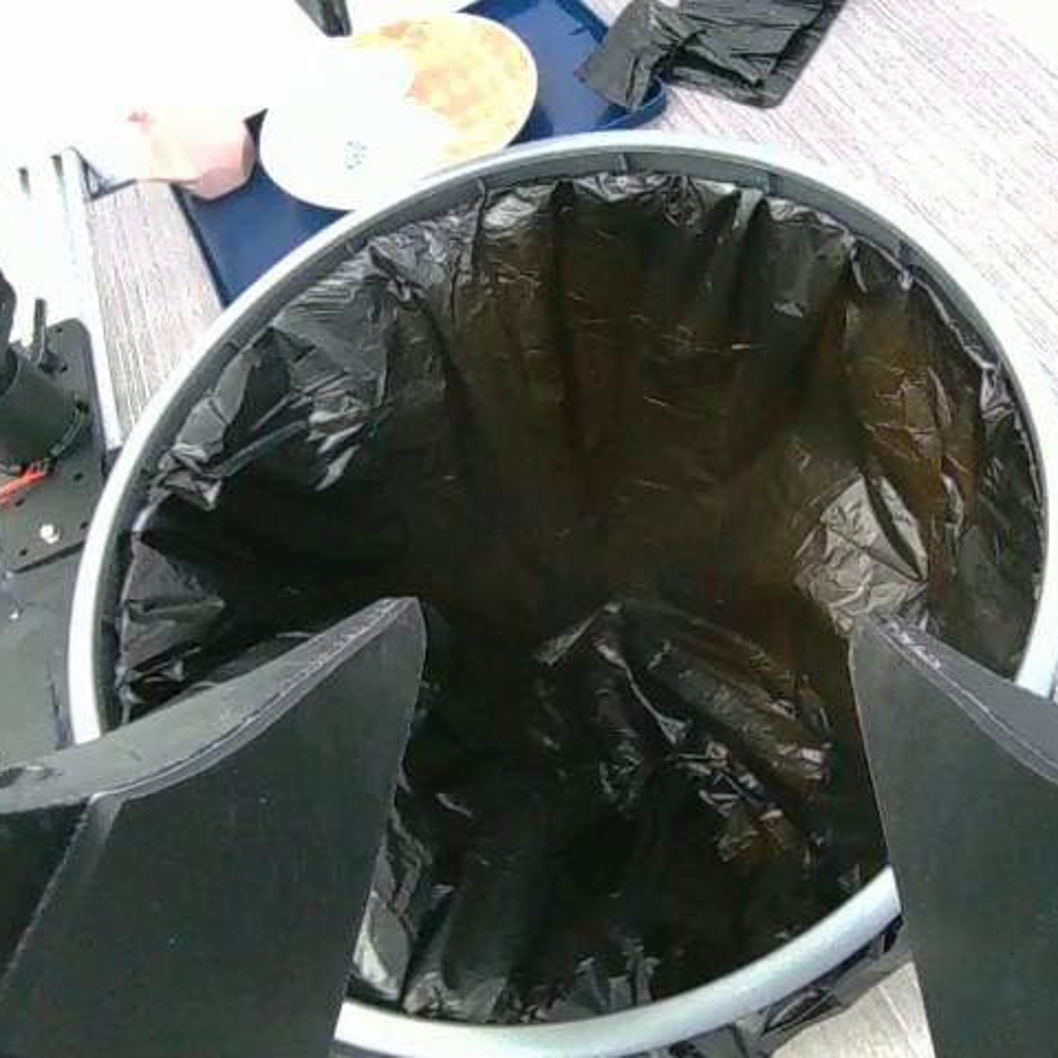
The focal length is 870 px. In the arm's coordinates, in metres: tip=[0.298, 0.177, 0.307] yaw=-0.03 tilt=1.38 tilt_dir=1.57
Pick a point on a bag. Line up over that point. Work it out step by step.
Bag: at (600, 397)
Spot straight below the gripper: (698, 838)
Offset right in the picture ≈ -0.031 m
Offset up in the picture ≈ 0.151 m
Picture right, in the arm's axes = (cos(yaw), sin(yaw)) = (cos(-0.03), sin(-0.03)) = (1.000, -0.030)
Picture up, in the arm's axes = (-sin(yaw), cos(yaw)) = (0.030, 1.000)
Move = offset right × picture right + offset up × picture up = -0.031 × (1.000, -0.030) + 0.151 × (0.030, 1.000) = (-0.026, 0.152) m
Target = tip + move = (0.298, 0.177) + (-0.026, 0.152) = (0.272, 0.329) m
Distance to move = √((-0.026)² + 0.152²) = 0.154 m
Lined up before the move (within 0.02 m)? 0.154 ≥ 0.02, so no
